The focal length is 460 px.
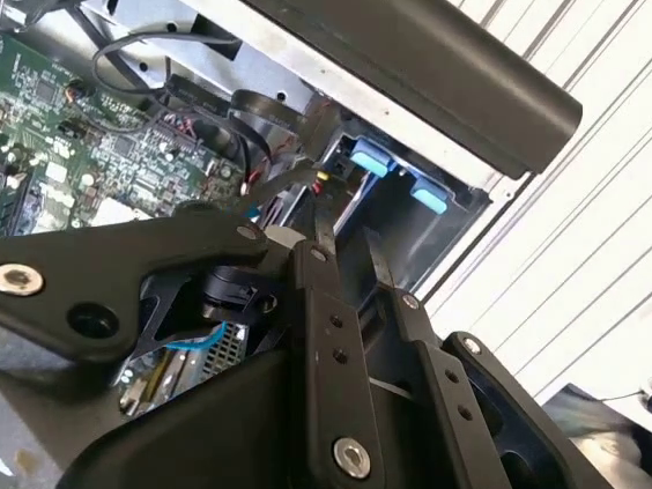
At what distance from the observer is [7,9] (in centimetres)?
16.7

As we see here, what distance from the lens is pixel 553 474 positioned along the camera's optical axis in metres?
0.088

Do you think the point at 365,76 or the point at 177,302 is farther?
the point at 365,76

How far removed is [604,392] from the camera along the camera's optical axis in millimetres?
632

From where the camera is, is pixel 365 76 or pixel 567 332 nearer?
pixel 365 76

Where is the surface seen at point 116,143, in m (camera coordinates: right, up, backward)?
(-0.152, 0.073, -0.330)

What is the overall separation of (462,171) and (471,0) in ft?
0.559

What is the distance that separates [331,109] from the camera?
7.98 inches

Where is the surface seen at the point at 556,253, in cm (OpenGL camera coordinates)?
(19.4, -0.8, -38.4)

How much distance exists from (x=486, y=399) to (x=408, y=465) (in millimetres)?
39

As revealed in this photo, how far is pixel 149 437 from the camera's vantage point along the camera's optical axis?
0.061 meters

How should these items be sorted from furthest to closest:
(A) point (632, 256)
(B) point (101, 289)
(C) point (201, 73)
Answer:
(A) point (632, 256) → (C) point (201, 73) → (B) point (101, 289)

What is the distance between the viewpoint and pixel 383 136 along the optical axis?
0.641 feet

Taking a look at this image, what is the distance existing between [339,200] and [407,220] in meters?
0.073

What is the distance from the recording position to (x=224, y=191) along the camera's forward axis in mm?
348

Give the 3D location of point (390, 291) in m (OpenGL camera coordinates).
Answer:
(0.019, -0.014, -0.133)

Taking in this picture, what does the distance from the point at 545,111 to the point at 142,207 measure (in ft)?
0.941

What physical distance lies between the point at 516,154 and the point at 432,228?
0.065 meters

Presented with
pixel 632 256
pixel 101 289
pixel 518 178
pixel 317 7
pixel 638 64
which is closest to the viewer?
pixel 101 289

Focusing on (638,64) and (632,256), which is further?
(632,256)

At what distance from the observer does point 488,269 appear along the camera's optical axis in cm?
39.5

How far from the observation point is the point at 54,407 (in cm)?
6.4

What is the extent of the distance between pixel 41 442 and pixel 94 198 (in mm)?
327
